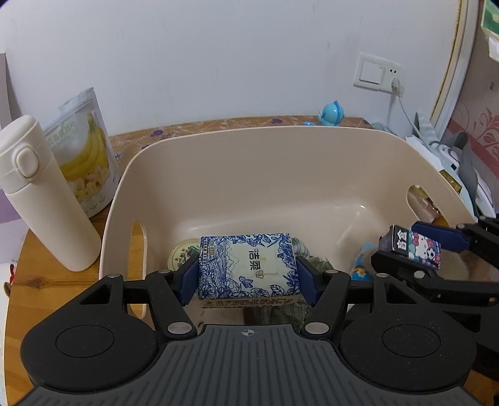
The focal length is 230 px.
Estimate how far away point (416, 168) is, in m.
0.214
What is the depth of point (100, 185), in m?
0.274
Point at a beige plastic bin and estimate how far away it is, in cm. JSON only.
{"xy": [281, 162], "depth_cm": 24.1}
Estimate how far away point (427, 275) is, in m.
0.101
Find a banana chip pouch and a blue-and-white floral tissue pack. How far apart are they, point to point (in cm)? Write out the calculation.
Banana chip pouch: at (84, 153), depth ≈ 23.9 cm
Blue-and-white floral tissue pack: at (248, 265), depth ≈ 13.4 cm
Gap across the image ≈ 23.2 cm
Depth gap = 23.9 - 13.4 = 10.5 cm
Distance = sqrt(gap across the image^2 + depth gap^2) = sqrt(23.2^2 + 10.5^2) = 25.5 cm
